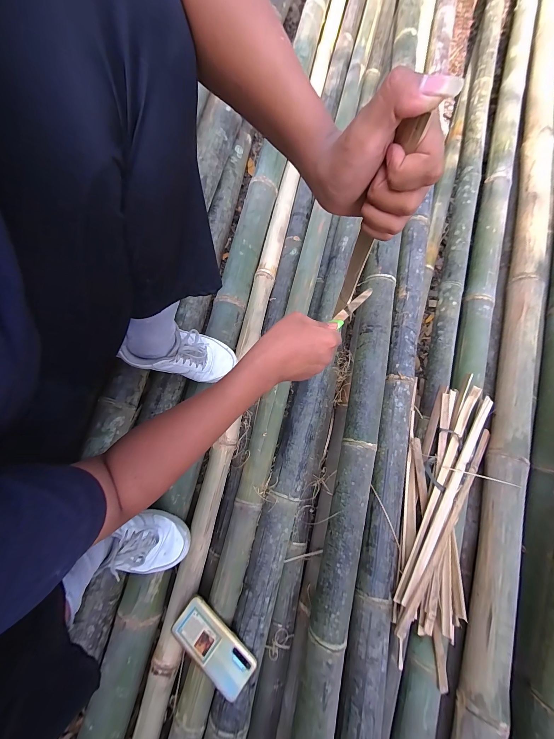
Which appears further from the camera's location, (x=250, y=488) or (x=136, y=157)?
(x=250, y=488)

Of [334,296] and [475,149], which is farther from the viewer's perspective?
[475,149]

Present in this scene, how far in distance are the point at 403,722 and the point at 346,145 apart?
103.1 cm

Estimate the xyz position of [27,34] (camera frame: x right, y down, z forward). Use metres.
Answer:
(-0.148, -0.198, 0.163)

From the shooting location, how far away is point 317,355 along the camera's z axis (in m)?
0.337

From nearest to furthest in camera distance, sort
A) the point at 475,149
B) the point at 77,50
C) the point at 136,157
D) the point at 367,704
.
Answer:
the point at 77,50, the point at 136,157, the point at 367,704, the point at 475,149

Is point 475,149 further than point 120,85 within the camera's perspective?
Yes

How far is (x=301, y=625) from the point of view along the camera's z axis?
0.589 meters

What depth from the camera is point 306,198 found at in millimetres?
825

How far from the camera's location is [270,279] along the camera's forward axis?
74.6cm

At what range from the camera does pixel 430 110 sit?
16.7cm

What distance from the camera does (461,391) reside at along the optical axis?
0.697 meters

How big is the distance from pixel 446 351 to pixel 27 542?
0.848m

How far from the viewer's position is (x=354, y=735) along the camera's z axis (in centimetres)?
50.6

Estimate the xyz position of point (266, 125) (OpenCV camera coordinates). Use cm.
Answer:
(-0.9, -22.7, 25.7)

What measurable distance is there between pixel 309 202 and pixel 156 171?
0.676 metres

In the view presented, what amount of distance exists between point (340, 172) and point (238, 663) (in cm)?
73.5

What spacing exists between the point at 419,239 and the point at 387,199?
705 mm

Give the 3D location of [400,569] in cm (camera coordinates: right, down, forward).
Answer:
(25.6, 41.3, 57.1)

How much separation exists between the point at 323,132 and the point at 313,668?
2.572 ft

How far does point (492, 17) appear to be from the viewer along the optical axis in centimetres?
107.2

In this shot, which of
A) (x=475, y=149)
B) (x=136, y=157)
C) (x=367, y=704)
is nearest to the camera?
(x=136, y=157)

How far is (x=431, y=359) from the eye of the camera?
0.749 m
